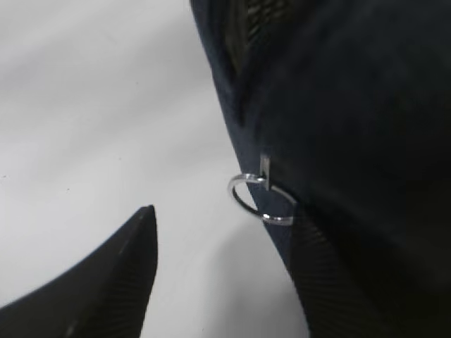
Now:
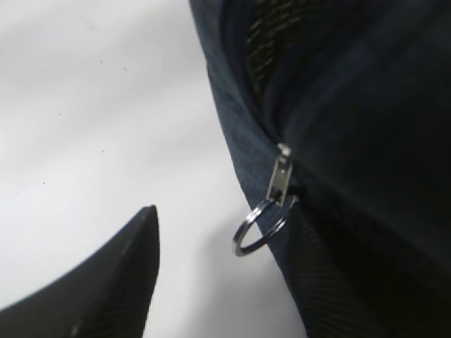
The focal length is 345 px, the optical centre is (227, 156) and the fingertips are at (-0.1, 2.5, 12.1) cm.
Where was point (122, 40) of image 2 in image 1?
[137, 54]
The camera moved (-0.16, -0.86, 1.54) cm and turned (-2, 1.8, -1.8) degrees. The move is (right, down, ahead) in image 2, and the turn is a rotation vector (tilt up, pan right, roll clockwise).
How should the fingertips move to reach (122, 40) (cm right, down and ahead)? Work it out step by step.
Same point in image 1: (137, 54)
Lens distortion: small
Without the rotation = (137, 54) rotated by (2, -1.8, 1.8) degrees = (128, 37)
Disparity in x = 128 - 122 = 6 px, too small to triangulate
Depth by eye ≈ 28.0 cm
Right of the camera ≈ -8.4 cm
Down from the camera ≈ -9.3 cm
From the fingertips = (right, down, depth) - fingertips = (-8.4, -9.3, 28.0) - (-0.1, 2.5, 12.1) = (-8.3, -11.8, 15.9) cm
Would the fingertips close on that exact spot? no
